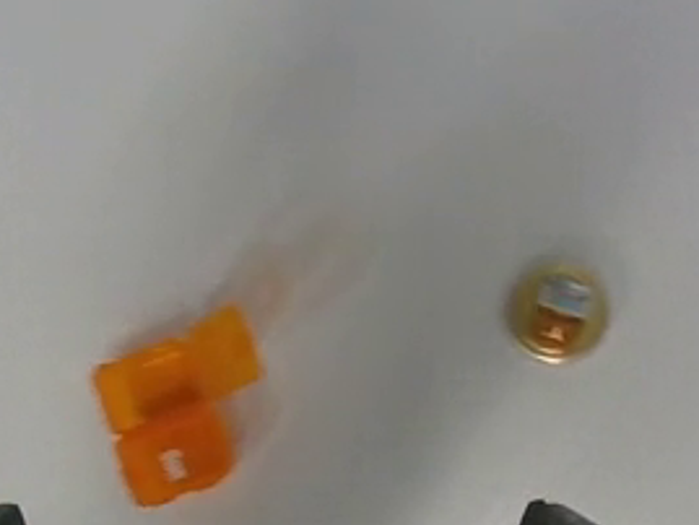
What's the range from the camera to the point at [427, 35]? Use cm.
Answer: Looks like 41.4 cm.
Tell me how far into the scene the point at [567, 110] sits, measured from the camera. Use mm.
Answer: It's 406 mm away.
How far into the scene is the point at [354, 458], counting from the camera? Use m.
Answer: Depth: 0.392 m.
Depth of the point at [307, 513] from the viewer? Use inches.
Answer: 15.3 in from the camera.
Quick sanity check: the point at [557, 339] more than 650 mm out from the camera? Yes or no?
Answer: No
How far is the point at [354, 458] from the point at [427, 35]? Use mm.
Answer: Estimated: 167 mm.
